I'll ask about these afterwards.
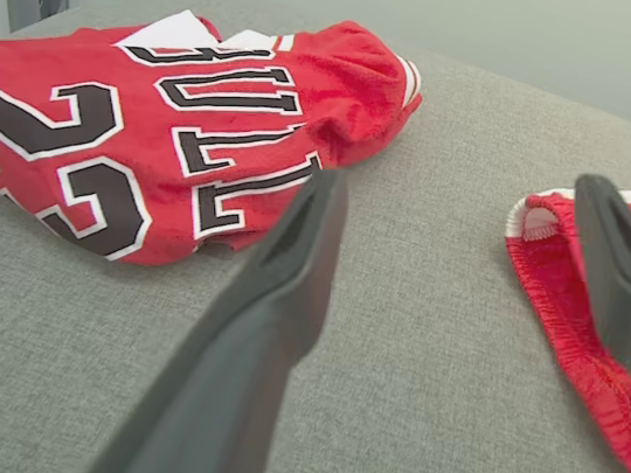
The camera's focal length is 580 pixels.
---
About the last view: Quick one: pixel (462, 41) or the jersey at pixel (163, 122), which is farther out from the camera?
pixel (462, 41)

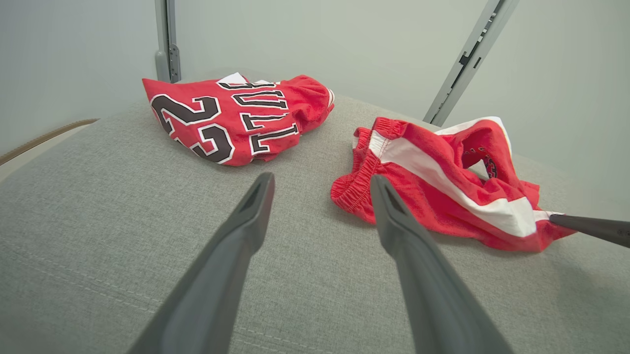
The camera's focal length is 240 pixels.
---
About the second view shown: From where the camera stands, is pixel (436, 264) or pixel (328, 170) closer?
pixel (436, 264)

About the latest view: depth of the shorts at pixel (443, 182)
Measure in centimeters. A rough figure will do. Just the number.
23

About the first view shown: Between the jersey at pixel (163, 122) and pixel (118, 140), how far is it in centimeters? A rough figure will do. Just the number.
2

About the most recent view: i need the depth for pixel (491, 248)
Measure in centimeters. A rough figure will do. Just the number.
26

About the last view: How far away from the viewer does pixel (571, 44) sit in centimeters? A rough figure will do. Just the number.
67

